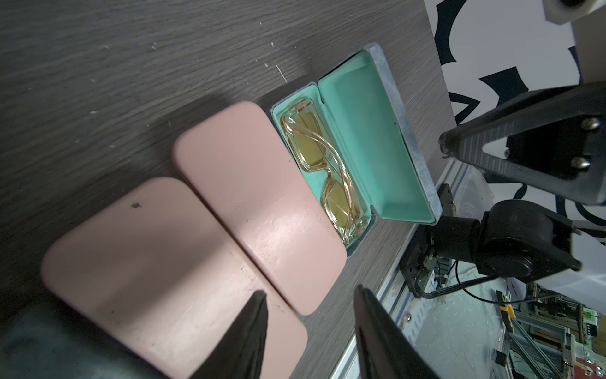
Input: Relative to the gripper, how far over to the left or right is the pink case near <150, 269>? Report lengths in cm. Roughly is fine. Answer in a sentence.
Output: To be in line with the pink case near <150, 269>, the fingertips should slide 8 cm to the left.
